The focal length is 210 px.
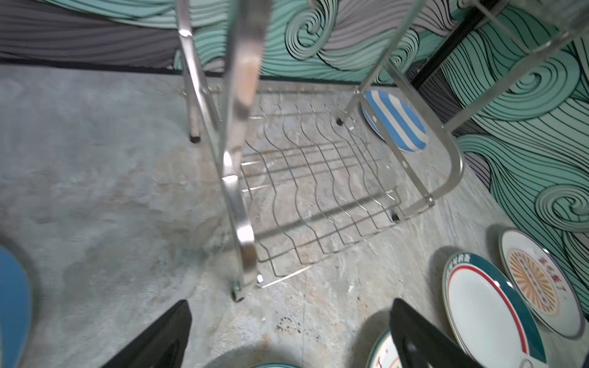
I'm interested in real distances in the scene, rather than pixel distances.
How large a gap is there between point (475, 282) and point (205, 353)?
1.500ft

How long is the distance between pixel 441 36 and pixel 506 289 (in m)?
0.64

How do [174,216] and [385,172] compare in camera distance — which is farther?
[385,172]

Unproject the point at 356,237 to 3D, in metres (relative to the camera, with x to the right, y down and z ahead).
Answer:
(0.109, 0.076, 0.344)

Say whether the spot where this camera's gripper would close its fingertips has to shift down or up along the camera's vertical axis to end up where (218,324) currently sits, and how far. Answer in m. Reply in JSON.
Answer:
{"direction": "down", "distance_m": 0.090}

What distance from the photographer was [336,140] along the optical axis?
44.1 centimetres

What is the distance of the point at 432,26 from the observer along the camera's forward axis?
57.6cm

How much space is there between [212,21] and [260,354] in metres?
0.49

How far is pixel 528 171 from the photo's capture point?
54.2 cm

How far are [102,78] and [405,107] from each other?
69.7 cm

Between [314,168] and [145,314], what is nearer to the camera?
[145,314]

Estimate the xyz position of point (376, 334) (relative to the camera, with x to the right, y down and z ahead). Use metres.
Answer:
(0.119, 0.187, 0.283)

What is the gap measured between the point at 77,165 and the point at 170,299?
0.20 m

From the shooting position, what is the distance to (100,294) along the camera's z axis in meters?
0.21

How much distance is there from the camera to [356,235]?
347 millimetres

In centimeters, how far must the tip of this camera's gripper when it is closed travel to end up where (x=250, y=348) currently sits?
18.3

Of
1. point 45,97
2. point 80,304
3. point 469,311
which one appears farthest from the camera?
point 469,311

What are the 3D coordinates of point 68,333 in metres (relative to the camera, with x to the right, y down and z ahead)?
(-0.205, 0.124, 0.190)

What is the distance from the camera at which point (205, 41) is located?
39.4 centimetres

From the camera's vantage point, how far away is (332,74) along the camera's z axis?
0.57 meters

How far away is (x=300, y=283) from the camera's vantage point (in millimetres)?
280

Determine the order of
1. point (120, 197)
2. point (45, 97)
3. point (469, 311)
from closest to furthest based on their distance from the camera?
point (120, 197) → point (45, 97) → point (469, 311)

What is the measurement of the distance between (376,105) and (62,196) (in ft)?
2.06

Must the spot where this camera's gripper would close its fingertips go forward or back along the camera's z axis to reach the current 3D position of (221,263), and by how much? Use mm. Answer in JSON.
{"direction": "forward", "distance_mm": 166}

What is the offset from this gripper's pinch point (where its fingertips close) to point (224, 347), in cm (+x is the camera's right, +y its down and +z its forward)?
(-7.1, 10.8, 12.9)

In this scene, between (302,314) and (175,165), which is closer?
(302,314)

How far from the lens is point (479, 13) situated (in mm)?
559
